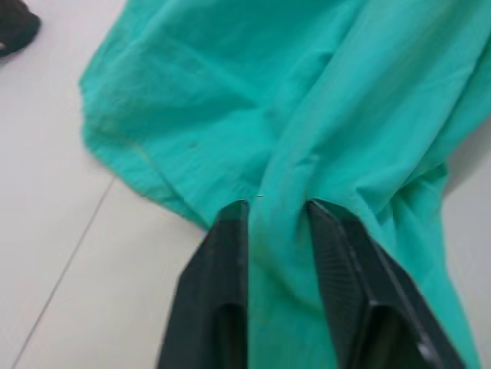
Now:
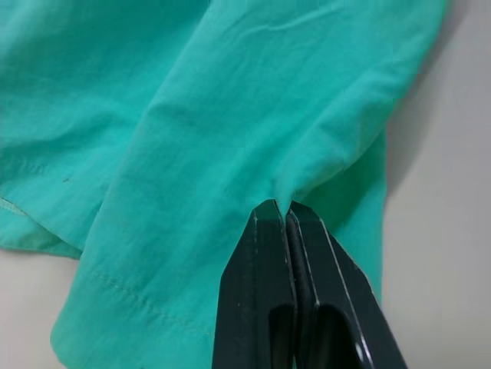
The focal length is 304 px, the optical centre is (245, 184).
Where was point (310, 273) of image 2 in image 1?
on the gripper
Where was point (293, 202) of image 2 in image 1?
moved
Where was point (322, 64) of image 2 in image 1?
out of view
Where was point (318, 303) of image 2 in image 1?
on the gripper
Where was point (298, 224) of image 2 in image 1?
on the gripper
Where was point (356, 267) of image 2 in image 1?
on the gripper
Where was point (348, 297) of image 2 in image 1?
on the gripper
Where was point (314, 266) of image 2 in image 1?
on the gripper
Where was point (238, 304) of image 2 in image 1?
on the gripper
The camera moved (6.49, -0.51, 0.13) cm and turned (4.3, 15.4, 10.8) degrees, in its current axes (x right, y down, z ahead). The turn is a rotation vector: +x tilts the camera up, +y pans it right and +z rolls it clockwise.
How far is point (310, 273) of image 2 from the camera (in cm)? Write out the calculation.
Same point in image 1: it moves with the camera, so can't triangulate
Estimated depth: about 6.2 cm
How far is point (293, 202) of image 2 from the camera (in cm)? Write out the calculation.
Same point in image 1: it moved, so can't triangulate
Estimated depth: about 8.2 cm
